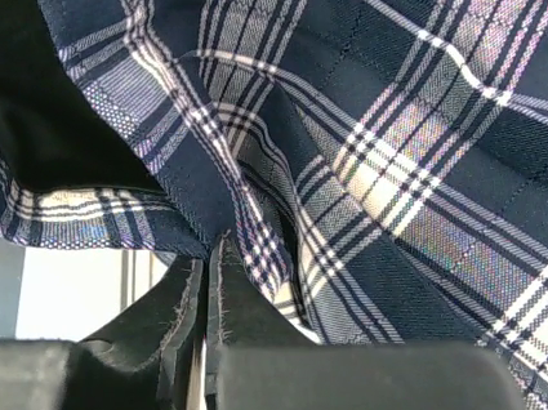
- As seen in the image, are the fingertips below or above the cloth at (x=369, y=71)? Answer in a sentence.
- The fingertips appear below the cloth at (x=369, y=71) in the image.
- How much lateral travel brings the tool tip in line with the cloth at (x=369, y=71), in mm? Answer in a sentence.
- The arm's lateral step to align the jaws with the cloth at (x=369, y=71) is 58 mm to the right.
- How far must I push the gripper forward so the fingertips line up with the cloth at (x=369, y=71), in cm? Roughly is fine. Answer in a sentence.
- The gripper's remaining advance to be level with the cloth at (x=369, y=71) is 7 cm.
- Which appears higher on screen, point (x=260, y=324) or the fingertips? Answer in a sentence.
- The fingertips are higher in the 2D image.
